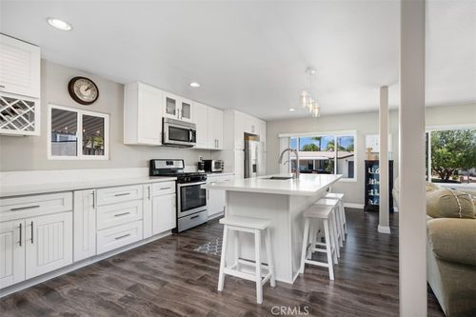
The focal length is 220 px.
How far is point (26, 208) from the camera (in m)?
2.011
